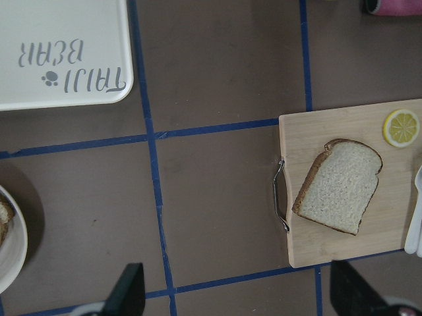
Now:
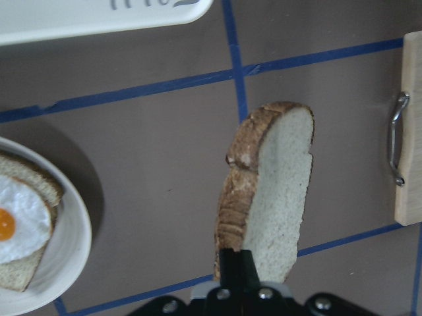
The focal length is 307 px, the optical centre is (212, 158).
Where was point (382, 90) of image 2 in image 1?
[264, 155]
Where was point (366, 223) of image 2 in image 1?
[264, 263]
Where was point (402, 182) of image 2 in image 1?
[288, 229]
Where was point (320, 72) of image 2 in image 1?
[213, 139]
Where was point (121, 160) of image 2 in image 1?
[60, 194]
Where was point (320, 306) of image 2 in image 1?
on the gripper
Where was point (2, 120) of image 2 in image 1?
out of view
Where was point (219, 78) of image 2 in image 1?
[137, 140]
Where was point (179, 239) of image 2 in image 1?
[101, 262]
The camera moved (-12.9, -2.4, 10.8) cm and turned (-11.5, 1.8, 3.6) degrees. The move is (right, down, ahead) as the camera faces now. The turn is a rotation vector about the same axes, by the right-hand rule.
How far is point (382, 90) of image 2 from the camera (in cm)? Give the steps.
Same point in image 1: (264, 155)
Lens distortion: small
Corrected for the turn = (264, 155) rotated by (11.5, -1.8, -3.6) degrees = (253, 90)
Disparity in x = 253 - 382 = -129 px
Pixels from centre = 253 - 212 = 41 px
Depth = (focal length × move right - pixels from centre × move ahead) / disparity = (307 × (-12.9) - 41 × 10.8) / (-129) = (-3960.3 - 442.8) / (-129) = -4403.1 / (-129) = 34.1 cm
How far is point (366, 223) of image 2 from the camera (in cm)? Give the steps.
Same point in image 1: (264, 263)
Lens distortion: small
Corrected for the turn = (264, 263) rotated by (11.5, -1.8, -3.6) degrees = (256, 195)
Disparity in x = 256 - 366 = -110 px
Pixels from centre = 256 - 212 = 44 px
Depth = (focal length × move right - pixels from centre × move ahead) / disparity = (307 × (-12.9) - 44 × 10.8) / (-110) = (-3960.3 - 475.2) / (-110) = -4435.5 / (-110) = 40.3 cm
